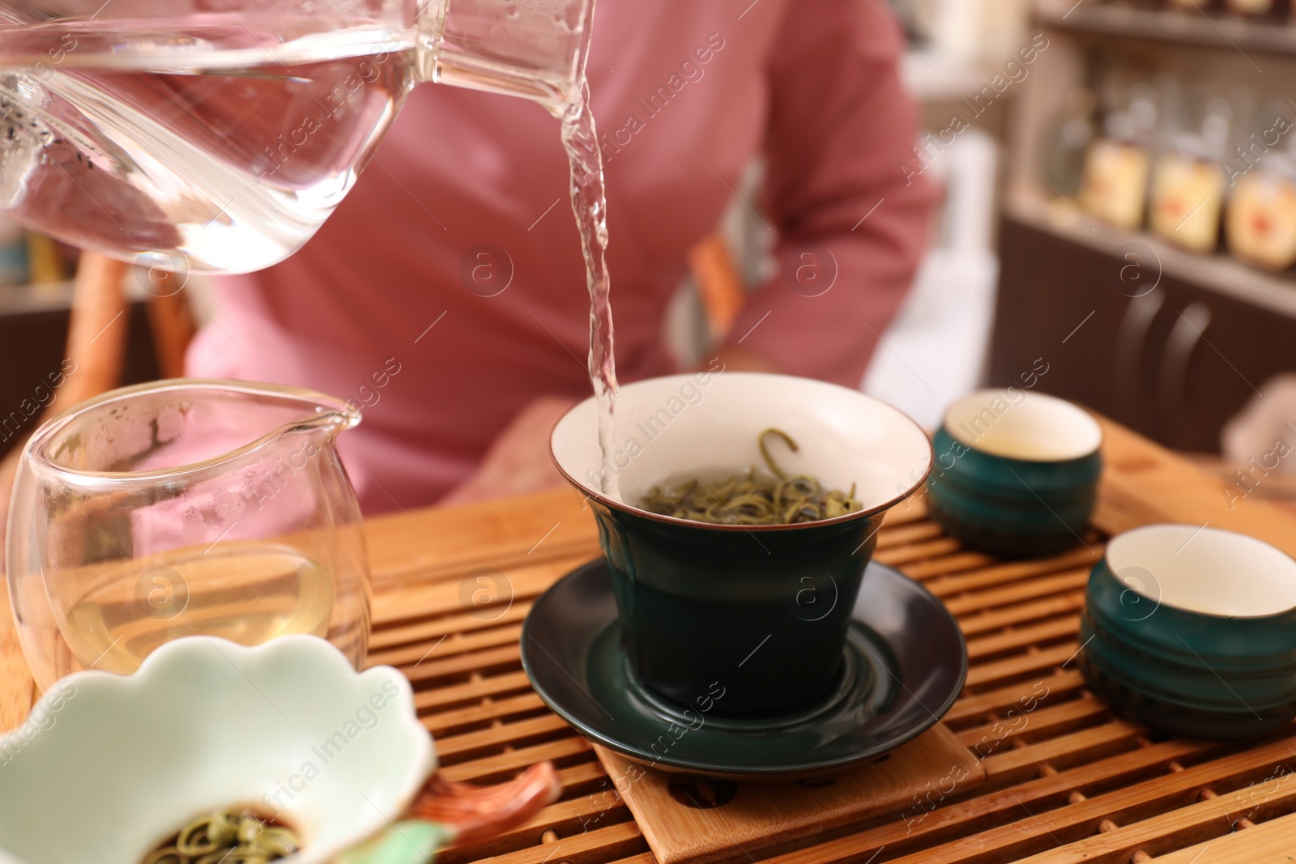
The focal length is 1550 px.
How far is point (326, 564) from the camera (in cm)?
40.9
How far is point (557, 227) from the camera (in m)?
0.63
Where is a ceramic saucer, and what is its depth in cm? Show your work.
Position in the image: (748, 746)
Edges: (526, 673), (962, 688)
Size in pixels = √((962 − 526)² + (688 − 673)²) = 436 px
Physical size ≈ 11.6 cm
Distance = focal length × physical size ÷ size in pixels = 1550 × 11.6 ÷ 436 = 41.2 cm
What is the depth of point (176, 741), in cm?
37.7
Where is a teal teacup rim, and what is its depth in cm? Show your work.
Position in the image: (744, 427)
Edges: (550, 434), (931, 444)
Size in pixels = √((931 − 550)² + (444 − 434)²) = 381 px
Physical size ≈ 10.9 cm
Distance = focal length × physical size ÷ size in pixels = 1550 × 10.9 ÷ 381 = 44.3 cm
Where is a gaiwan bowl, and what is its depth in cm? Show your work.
Position in the image: (738, 570)
Edges: (726, 710), (749, 376)
Size in pixels = √((749 − 726)² + (710 − 376)²) = 335 px
Physical size ≈ 8.7 cm
Distance = focal length × physical size ÷ size in pixels = 1550 × 8.7 ÷ 335 = 40.3 cm
